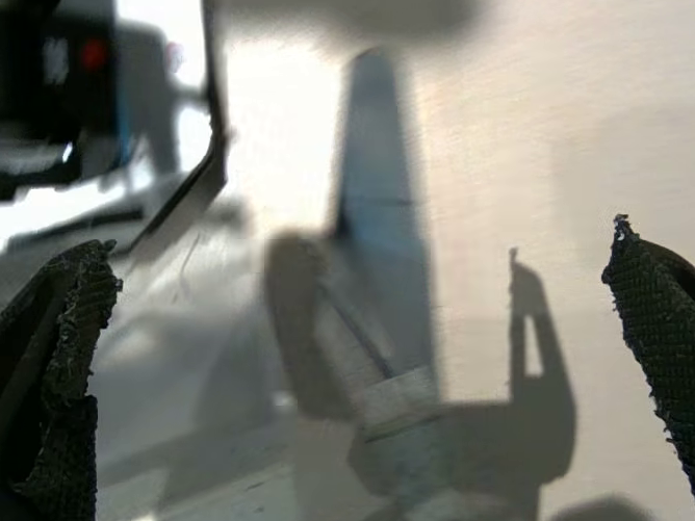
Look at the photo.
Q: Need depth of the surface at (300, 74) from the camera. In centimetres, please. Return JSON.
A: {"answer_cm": 17.7}
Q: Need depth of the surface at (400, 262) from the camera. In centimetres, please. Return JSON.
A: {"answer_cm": 18.5}
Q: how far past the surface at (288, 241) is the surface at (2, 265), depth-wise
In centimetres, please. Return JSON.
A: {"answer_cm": 54.2}
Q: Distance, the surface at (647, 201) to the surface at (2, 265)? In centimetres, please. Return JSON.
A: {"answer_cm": 71.3}
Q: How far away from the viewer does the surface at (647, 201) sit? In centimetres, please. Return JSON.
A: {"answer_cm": 19.0}
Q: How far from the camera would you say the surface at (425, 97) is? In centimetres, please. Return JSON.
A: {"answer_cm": 18.1}
